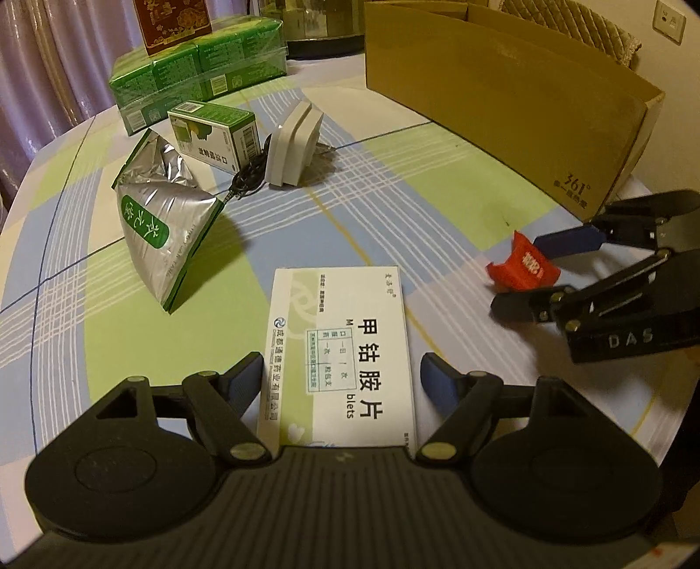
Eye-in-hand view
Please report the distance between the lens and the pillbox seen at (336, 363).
Approx. 5.5 inches.
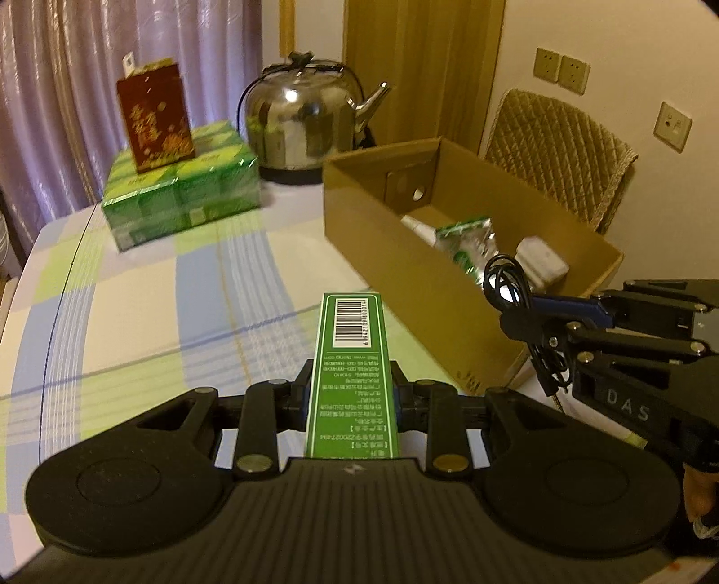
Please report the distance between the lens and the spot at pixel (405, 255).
Approx. 12.8 inches.
